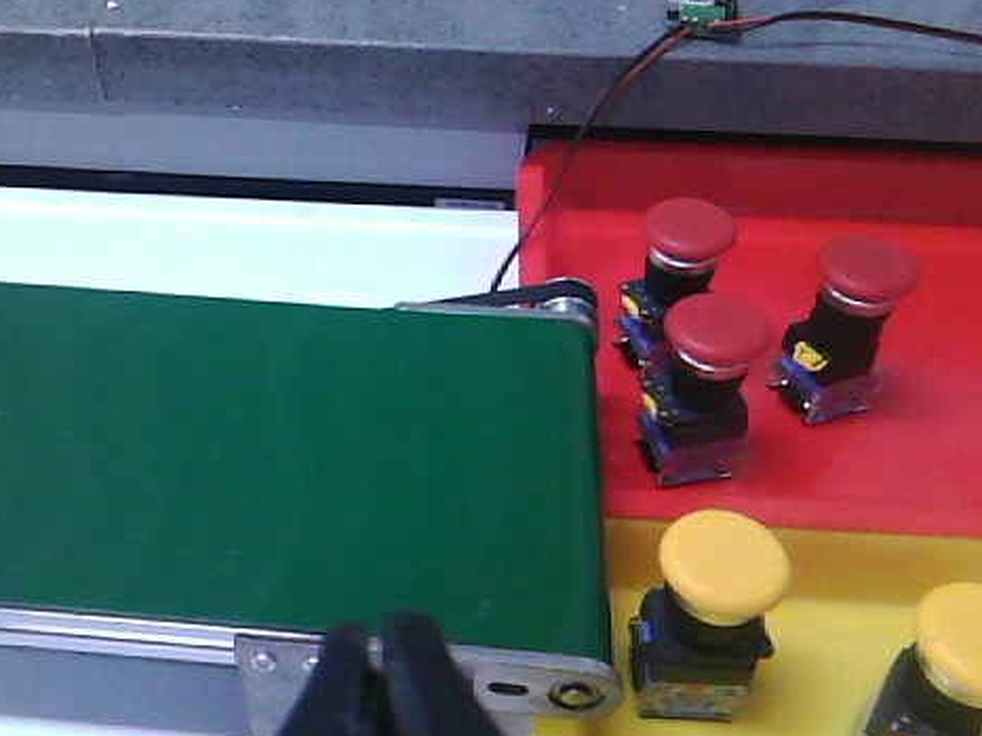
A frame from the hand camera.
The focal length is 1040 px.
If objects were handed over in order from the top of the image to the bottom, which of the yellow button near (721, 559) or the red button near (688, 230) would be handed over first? the red button
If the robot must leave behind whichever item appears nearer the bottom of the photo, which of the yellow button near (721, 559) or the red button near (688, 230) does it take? the red button
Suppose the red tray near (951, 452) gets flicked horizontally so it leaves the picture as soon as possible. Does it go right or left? right
